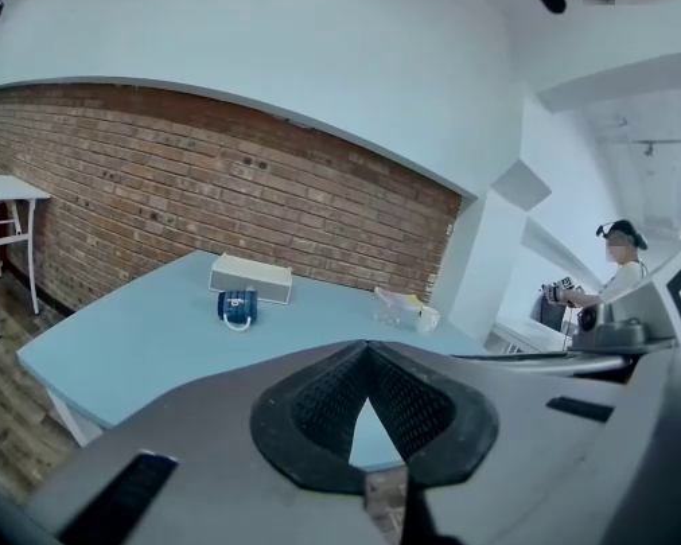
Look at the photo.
The direct distance between the spot at [463, 224] and the white box at [252, 277] works out to 1047 mm.
Taking the white box at [252, 277] as the reference, the spot at [463, 224] is farther away by 383 mm.
The direct distance between the spot at [251, 108] and the spot at [534, 268] works out to 2327 mm.
